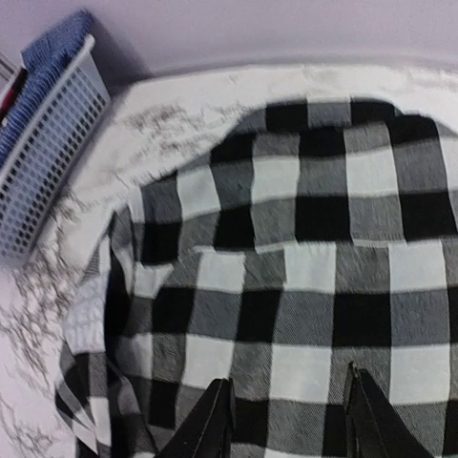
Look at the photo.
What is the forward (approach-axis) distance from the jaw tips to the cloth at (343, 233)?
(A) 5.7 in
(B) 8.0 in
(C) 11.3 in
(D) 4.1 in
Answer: (A) 5.7 in
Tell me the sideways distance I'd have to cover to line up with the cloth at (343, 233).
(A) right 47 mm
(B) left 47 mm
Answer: (A) right 47 mm
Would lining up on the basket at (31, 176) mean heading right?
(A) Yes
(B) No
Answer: (B) No
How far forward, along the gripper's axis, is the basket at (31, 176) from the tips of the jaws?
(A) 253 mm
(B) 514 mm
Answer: (A) 253 mm
